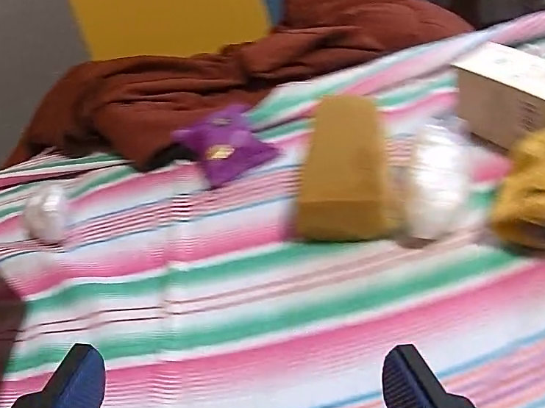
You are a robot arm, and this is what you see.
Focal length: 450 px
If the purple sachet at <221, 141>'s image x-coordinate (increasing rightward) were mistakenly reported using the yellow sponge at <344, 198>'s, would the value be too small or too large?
too large
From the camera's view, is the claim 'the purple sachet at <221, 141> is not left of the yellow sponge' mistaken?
yes
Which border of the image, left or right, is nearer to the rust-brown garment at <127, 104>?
left
